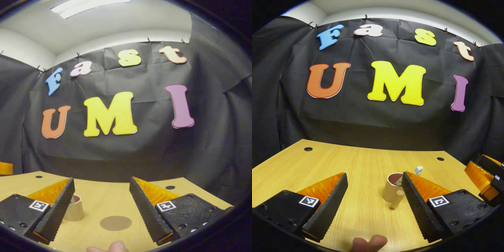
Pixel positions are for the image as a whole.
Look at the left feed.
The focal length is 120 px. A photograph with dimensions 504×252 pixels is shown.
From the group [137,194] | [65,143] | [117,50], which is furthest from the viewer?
[117,50]

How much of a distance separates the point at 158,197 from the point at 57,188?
11.2 cm

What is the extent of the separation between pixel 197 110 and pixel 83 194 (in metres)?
0.819

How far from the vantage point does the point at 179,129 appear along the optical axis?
597mm

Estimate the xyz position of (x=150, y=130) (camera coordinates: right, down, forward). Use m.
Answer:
(0.142, 0.030, 0.641)

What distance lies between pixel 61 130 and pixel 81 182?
47.9cm

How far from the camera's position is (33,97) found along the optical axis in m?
0.948

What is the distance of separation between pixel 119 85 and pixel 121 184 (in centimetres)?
76.8

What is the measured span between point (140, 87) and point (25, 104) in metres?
1.281

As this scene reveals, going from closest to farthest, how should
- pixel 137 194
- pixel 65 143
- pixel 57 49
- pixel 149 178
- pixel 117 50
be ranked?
pixel 137 194 → pixel 149 178 → pixel 65 143 → pixel 117 50 → pixel 57 49

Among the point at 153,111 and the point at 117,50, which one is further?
the point at 117,50

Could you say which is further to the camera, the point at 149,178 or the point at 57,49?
the point at 57,49

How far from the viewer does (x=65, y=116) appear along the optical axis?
0.822m

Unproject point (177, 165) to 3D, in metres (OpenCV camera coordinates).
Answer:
(0.316, 0.253, 0.577)

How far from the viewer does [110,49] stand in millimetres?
910

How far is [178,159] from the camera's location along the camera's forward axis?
0.581 m

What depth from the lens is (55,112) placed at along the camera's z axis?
865 millimetres

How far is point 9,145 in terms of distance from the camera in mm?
657

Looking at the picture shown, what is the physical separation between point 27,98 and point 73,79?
0.697 metres

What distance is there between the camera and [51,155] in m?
0.735

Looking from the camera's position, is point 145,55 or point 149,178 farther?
point 145,55

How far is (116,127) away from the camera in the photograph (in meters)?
0.698

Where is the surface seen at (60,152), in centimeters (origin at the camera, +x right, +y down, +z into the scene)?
(-49.3, 22.7, 72.8)
